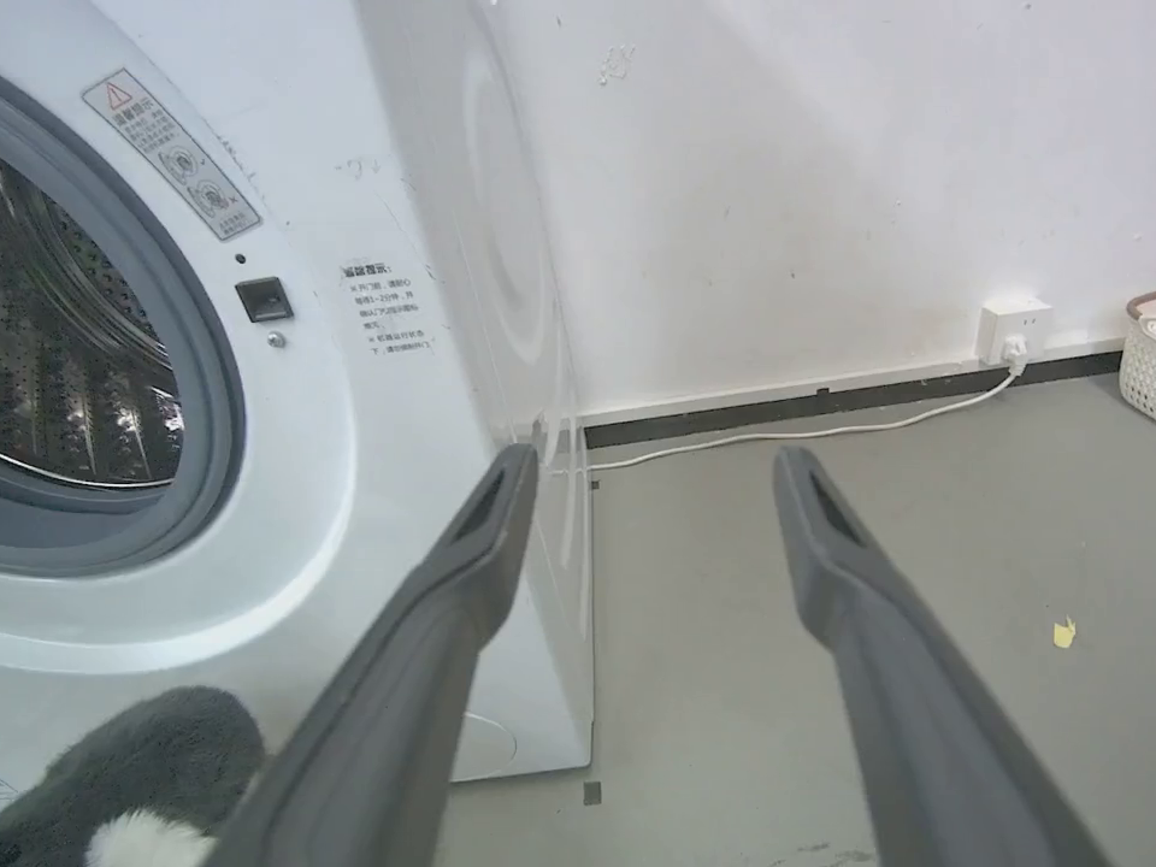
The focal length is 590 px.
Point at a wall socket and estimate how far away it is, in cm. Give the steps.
Position in the image: (1010, 314)
Edges: (978, 331), (1050, 331)
Size in pixels = 1050 - 978 = 72 px
Actual size: about 10.8 cm
Distance from the camera = focal length * actual size / size in pixels = 590 * 10.8 / 72 = 88.5 cm
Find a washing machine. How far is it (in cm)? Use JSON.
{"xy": [224, 344], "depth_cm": 31.6}
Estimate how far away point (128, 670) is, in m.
0.417
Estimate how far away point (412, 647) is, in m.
0.072
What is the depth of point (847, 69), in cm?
72.4
